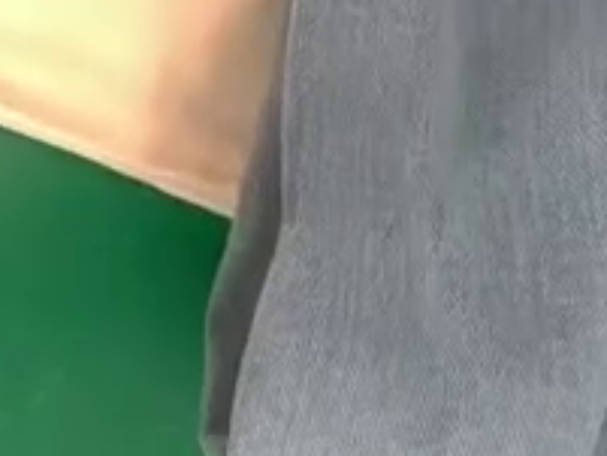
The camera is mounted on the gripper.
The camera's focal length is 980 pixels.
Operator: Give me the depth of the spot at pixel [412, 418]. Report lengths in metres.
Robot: The depth is 0.176 m.
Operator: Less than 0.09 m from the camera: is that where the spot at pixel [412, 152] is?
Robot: no
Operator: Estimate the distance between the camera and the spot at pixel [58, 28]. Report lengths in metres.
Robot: Roughly 0.212 m.
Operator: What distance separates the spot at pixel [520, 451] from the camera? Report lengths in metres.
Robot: 0.180 m, roughly.
